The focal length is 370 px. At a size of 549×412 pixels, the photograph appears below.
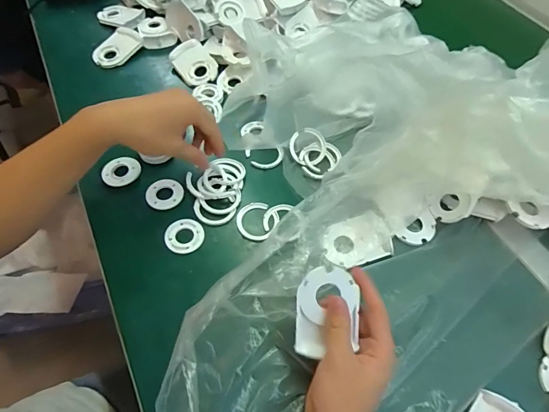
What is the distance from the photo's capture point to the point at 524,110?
1.368 feet

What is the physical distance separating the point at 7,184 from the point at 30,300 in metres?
0.719

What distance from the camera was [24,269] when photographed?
106.7 cm

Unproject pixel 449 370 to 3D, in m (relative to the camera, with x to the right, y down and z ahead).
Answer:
(0.169, 0.159, 0.356)

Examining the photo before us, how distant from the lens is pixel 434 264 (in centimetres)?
41.5

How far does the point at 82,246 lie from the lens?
1.103 m

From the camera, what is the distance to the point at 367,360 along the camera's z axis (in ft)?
1.017

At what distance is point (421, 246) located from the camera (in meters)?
0.440

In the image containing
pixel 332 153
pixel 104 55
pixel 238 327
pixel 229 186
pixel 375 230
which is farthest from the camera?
pixel 104 55

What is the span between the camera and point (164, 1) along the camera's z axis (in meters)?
0.658

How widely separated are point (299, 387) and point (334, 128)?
1.126 feet

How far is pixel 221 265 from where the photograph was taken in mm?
416

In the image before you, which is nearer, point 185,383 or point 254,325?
point 185,383

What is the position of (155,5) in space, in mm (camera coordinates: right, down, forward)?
(-219, -367, 676)

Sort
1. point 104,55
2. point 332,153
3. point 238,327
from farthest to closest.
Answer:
point 104,55 → point 332,153 → point 238,327

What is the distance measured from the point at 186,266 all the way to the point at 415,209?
0.266 m

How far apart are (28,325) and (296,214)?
1003 millimetres

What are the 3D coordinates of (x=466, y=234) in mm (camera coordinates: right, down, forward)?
(232, 34, 446)

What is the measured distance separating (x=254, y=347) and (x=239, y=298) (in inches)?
2.05

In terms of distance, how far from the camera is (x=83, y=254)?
110.2 cm

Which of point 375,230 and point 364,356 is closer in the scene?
point 364,356

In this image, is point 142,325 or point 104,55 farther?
point 104,55

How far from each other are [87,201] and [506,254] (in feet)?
1.660
